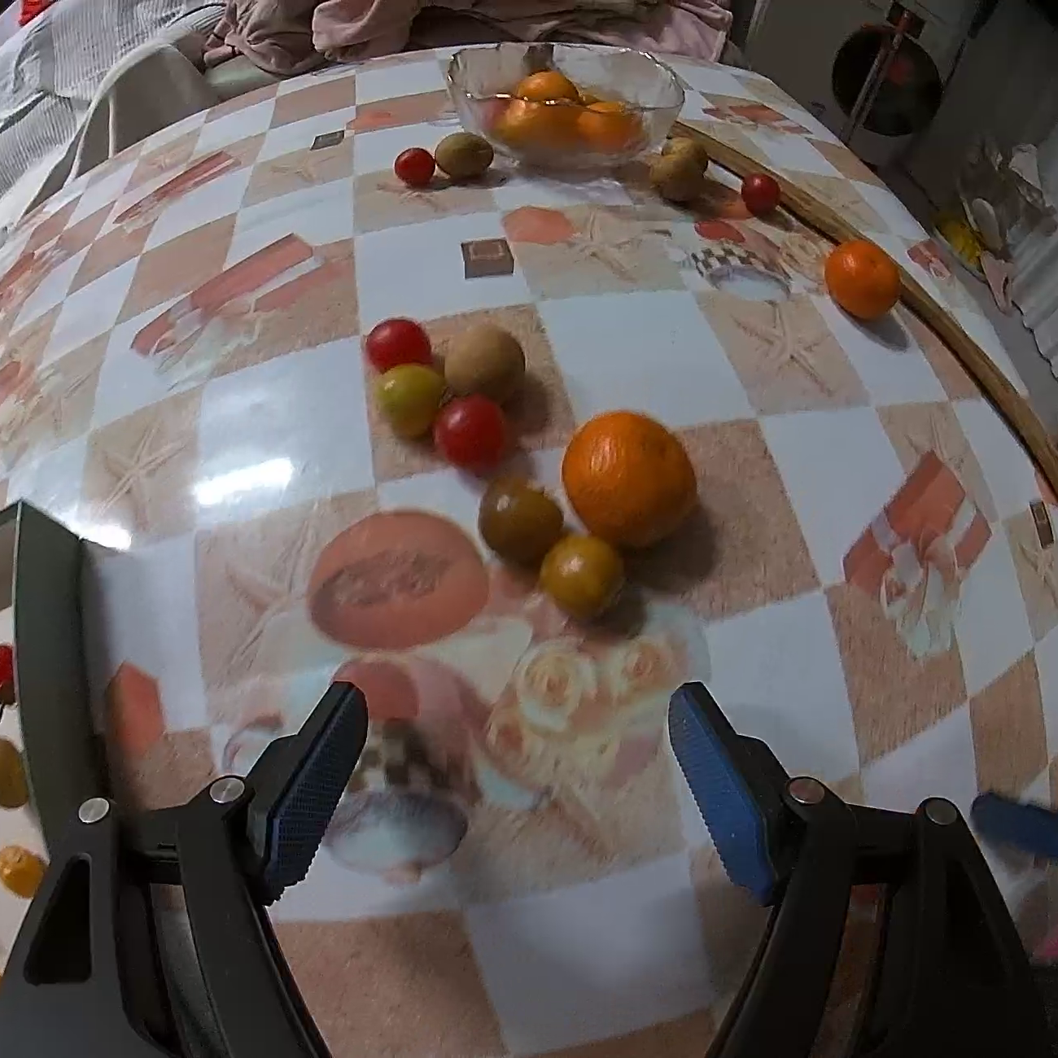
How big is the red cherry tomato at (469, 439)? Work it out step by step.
Real size ≈ 2.1 cm
Edges: (469, 395), (469, 469)
Size in the image = 469 - 395 = 74 px
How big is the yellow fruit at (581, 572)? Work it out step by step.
Real size ≈ 2.1 cm
Edges: (554, 545), (612, 603)
Size in the image = sqrt((612 - 554)^2 + (603 - 545)^2) = 82 px
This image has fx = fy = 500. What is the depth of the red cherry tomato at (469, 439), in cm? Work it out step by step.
Distance = focal length * real size / size in the image = 500 * 2.1 / 74 = 14.2 cm
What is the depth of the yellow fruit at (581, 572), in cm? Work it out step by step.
Distance = focal length * real size / size in the image = 500 * 2.1 / 82 = 12.8 cm
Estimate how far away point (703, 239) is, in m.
0.19
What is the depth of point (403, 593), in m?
0.14
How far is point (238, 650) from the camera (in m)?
0.13
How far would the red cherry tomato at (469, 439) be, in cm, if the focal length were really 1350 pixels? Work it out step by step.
Distance = focal length * real size / size in the image = 1350 * 2.1 / 74 = 38.3 cm
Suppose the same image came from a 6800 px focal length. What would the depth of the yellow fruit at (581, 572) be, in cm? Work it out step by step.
Distance = focal length * real size / size in the image = 6800 * 2.1 / 82 = 174.1 cm
